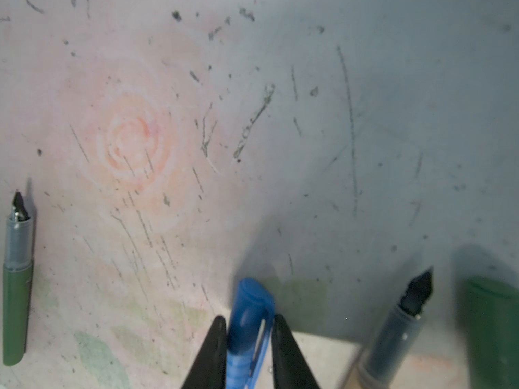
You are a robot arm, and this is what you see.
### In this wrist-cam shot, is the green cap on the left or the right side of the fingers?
right

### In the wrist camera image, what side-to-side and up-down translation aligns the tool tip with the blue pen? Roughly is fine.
0cm to the right, then 1cm up

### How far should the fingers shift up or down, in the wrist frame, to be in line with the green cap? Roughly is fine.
3cm up

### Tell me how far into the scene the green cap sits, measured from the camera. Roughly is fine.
7cm

